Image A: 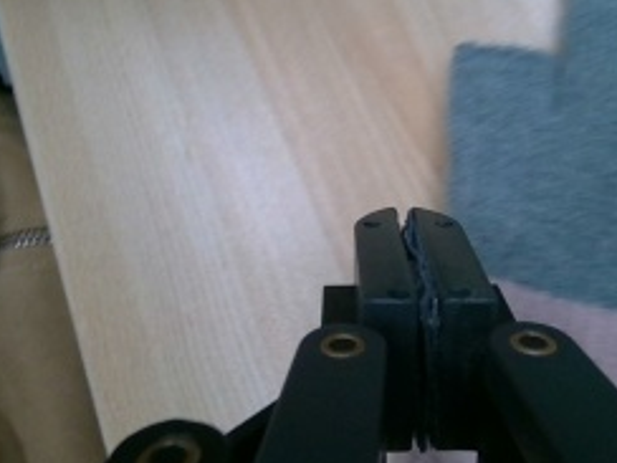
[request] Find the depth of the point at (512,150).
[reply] roughly 143 mm
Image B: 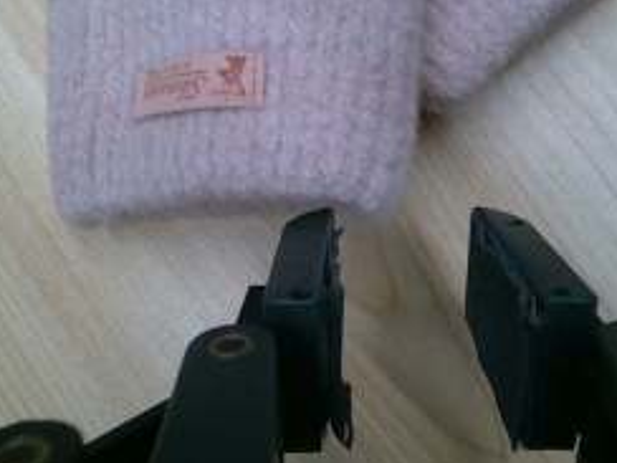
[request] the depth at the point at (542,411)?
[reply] roughly 73 mm
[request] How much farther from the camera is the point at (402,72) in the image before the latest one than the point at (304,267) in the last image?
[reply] 80 mm
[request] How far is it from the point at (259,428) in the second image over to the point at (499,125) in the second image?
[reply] roughly 90 mm
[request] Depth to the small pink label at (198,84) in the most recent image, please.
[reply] roughly 102 mm
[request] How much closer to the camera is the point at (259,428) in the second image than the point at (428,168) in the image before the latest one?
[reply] 93 mm
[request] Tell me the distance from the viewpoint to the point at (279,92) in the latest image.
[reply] roughly 97 mm
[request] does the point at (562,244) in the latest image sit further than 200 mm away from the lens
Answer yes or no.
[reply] no
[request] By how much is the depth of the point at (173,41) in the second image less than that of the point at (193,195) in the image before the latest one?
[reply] 65 mm
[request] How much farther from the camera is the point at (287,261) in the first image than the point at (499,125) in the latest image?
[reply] 37 mm
